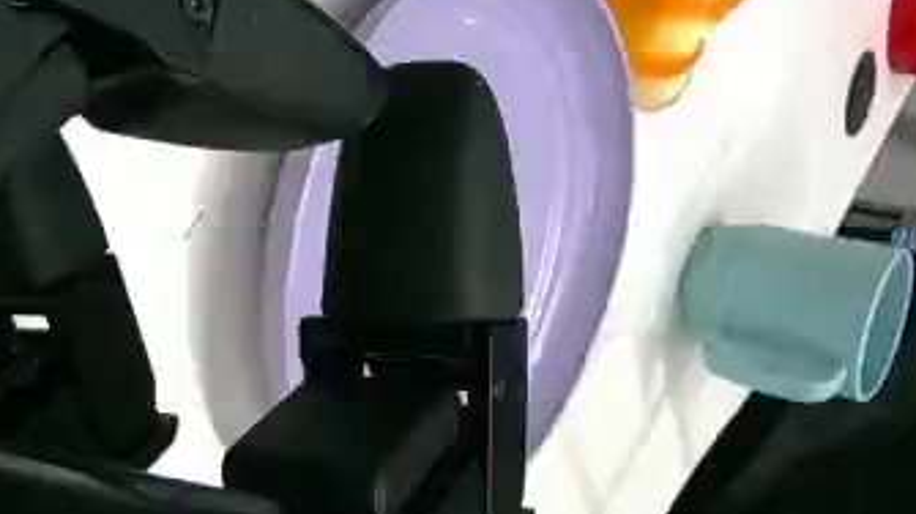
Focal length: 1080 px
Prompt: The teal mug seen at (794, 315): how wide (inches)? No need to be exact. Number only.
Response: 4

